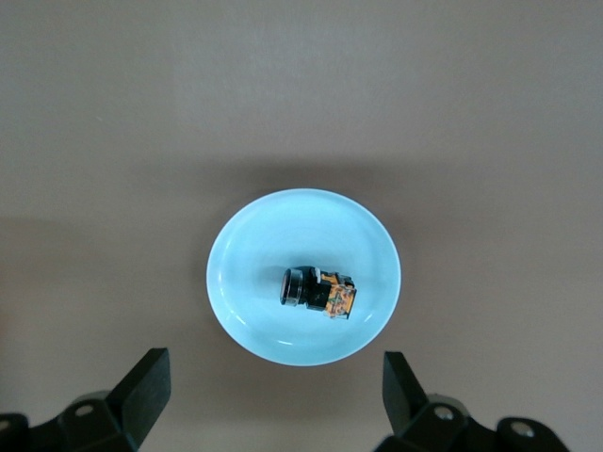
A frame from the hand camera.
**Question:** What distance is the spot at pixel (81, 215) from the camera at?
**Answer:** 34.2 centimeters.

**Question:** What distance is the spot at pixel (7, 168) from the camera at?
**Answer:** 32.8 centimeters.

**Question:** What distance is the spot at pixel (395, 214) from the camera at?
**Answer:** 34.6 centimeters.

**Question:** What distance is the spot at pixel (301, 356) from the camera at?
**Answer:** 37.3 centimeters.

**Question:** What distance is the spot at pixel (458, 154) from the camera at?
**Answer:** 33.1 centimeters.

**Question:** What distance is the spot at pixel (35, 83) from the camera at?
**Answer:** 30.9 centimeters.

